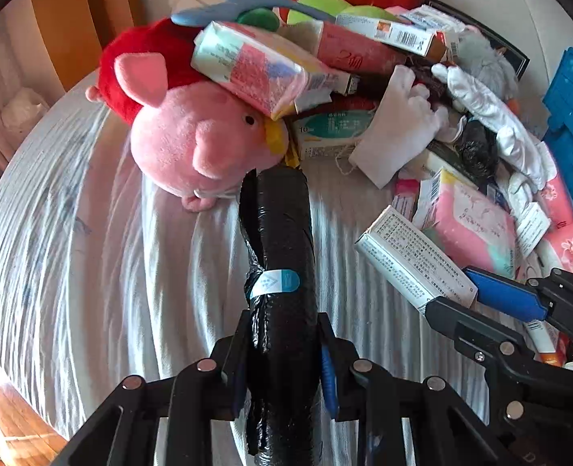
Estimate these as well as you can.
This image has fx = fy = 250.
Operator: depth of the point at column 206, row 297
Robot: 149mm.
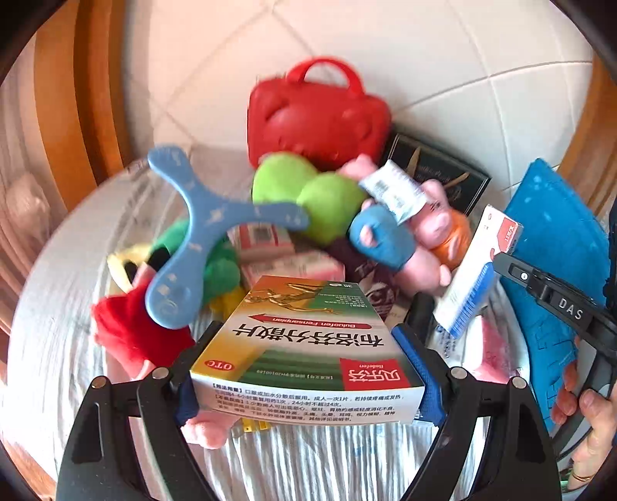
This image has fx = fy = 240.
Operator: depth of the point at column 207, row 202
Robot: 253mm.
